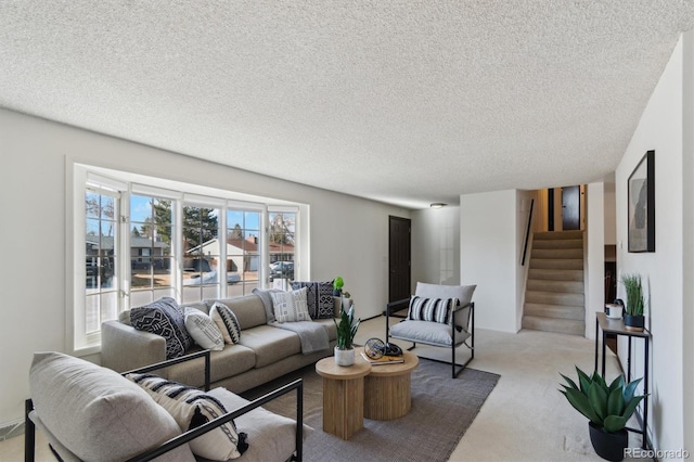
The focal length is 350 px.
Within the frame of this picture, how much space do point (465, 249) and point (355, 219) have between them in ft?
6.36

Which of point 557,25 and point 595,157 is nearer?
point 557,25

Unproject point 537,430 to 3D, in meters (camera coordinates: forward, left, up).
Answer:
(2.51, -1.36, -1.42)

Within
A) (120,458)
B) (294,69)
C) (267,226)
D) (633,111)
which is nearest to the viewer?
(120,458)

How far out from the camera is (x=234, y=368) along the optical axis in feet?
9.48

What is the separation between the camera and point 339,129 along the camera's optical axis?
276 cm

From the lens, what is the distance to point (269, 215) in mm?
5012

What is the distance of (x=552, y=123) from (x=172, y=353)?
338 centimetres

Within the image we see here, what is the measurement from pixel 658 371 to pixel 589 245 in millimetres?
3425

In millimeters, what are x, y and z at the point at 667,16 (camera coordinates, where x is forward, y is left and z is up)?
(1406, -1280, 856)

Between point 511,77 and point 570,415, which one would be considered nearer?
point 511,77

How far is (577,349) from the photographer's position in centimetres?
444

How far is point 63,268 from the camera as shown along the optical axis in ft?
8.79

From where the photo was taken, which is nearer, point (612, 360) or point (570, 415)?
point (570, 415)

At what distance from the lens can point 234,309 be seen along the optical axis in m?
3.68

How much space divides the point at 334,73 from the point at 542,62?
3.44ft

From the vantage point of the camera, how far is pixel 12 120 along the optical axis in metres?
2.43

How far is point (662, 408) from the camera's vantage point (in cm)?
197

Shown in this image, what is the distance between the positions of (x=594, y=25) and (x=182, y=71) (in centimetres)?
194

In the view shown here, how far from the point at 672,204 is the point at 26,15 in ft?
9.77

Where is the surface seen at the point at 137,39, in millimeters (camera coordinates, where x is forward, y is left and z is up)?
(1571, 937, 855)

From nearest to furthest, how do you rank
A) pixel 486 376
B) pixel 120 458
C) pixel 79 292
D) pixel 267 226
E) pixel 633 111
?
pixel 120 458 → pixel 633 111 → pixel 79 292 → pixel 486 376 → pixel 267 226

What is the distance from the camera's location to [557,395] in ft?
10.1
